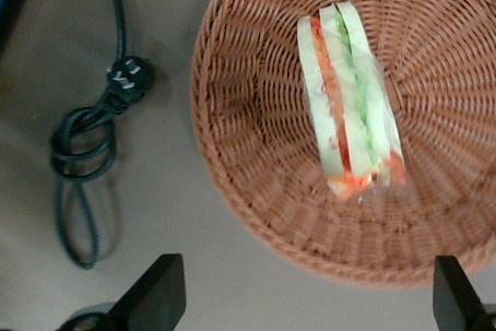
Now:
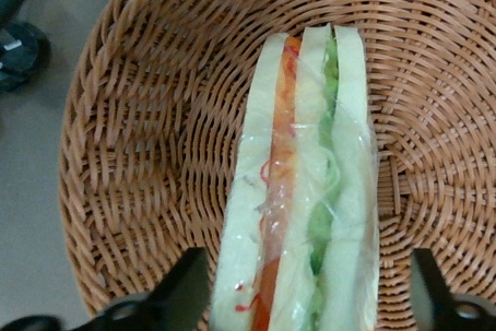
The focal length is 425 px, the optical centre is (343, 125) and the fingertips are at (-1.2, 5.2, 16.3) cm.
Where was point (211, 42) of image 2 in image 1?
[261, 33]
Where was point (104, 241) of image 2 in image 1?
[232, 170]
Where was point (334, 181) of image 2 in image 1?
[361, 83]
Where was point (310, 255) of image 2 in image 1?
[359, 117]
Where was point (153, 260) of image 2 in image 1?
[261, 178]
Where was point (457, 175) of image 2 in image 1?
[432, 74]
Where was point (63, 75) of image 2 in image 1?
[165, 84]
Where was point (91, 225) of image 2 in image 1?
[222, 162]
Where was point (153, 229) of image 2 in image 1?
[255, 160]
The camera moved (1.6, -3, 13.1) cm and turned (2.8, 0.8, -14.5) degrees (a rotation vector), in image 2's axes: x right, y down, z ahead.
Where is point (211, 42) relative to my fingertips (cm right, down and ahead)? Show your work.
In image 1: (261, 33)
Lens distortion: small
Corrected for the turn = (261, 33) rotated by (-2.8, -0.8, 14.5) degrees = (279, 36)
Parallax in x = 279 - 211 = 68 px
Pixels from centre = 279 - 343 = -64 px
Depth = (focal length * move right - pixels from centre * move ahead) / parallax = (425 * 1.6 - (-64) * 13.1) / 68 = (680 - (-838.4)) / 68 = 1518.4 / 68 = 22.3 cm
Right of the camera = (x - centre x) * depth / focal length = (211 - 343) * 22.3 / 425 = -6.9 cm
Down from the camera = (y - centre y) * depth / focal length = (42 - 125) * 22.3 / 425 = -4.4 cm
From the fingertips = (right, down, depth) - fingertips = (-6.9, -4.4, 22.3) - (-1.2, 5.2, 16.3) = (-5.7, -9.6, 6.0) cm
Is that point where the fingertips would close? no
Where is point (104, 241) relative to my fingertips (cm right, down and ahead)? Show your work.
In image 1: (232, 170)
Lens distortion: small
Corrected for the turn = (232, 170) rotated by (-2.8, -0.8, 14.5) degrees = (215, 161)
Parallax in x = 215 - 104 = 111 px
Pixels from centre = 215 - 343 = -128 px
Depth = (focal length * move right - pixels from centre * move ahead) / parallax = (425 * 1.6 - (-128) * 13.1) / 111 = (680 - (-1676.8)) / 111 = 2356.8 / 111 = 21.2 cm
Right of the camera = (x - centre x) * depth / focal length = (104 - 343) * 21.2 / 425 = -11.9 cm
Down from the camera = (y - centre y) * depth / focal length = (241 - 125) * 21.2 / 425 = 5.8 cm
From the fingertips = (right, down, depth) - fingertips = (-11.9, 5.8, 21.2) - (-1.2, 5.2, 16.3) = (-10.7, 0.6, 4.9) cm
Is that point where the fingertips would close? no
